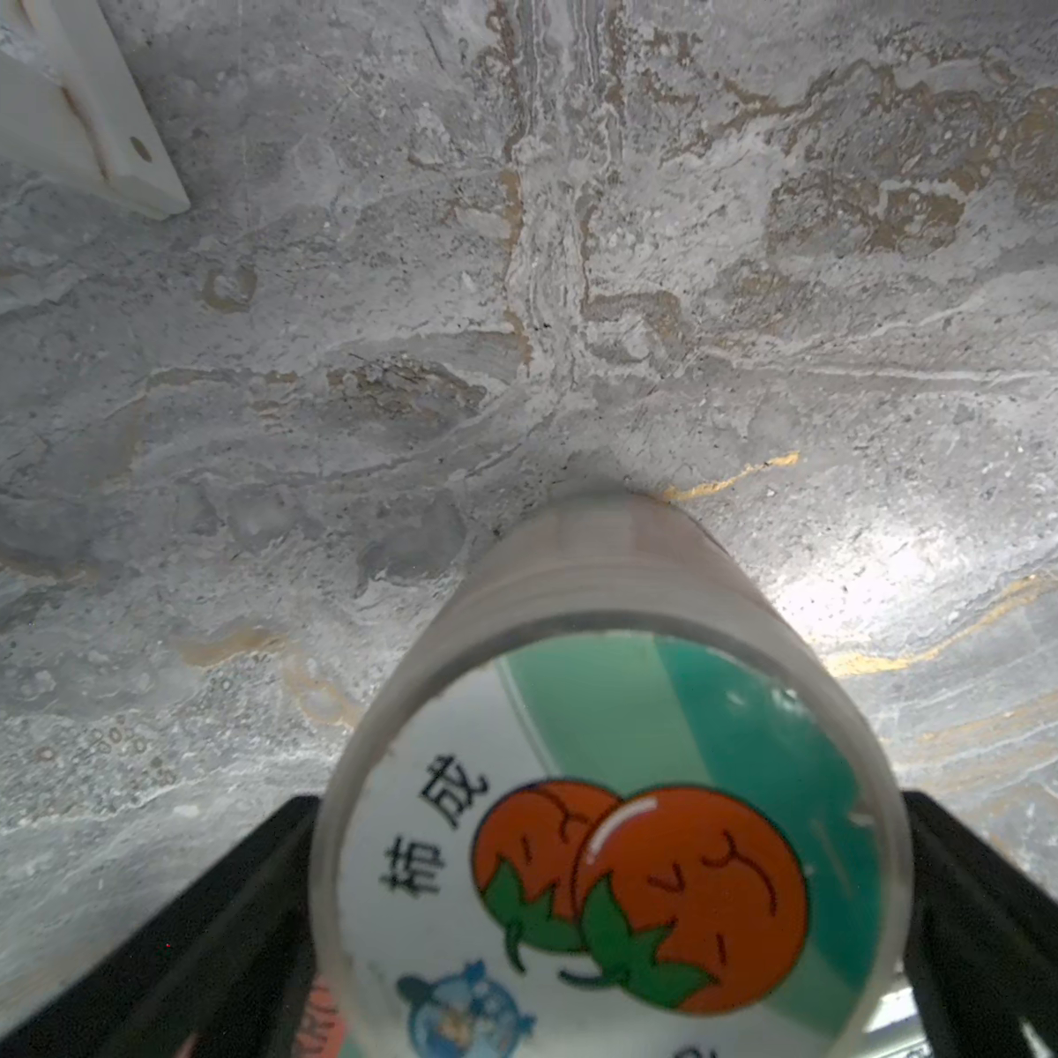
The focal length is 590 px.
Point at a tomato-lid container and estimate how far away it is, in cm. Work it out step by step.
Pixel: (613, 846)
Endpoints: (333, 776), (892, 776)
Span in the image = 892 - 333 = 559 px
Physical span: about 7.8 cm
Depth = focal length * physical span / span in the image = 590 * 7.8 / 559 = 8.2 cm
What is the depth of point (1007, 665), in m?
0.167
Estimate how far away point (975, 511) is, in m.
0.161
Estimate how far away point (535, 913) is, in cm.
8.1
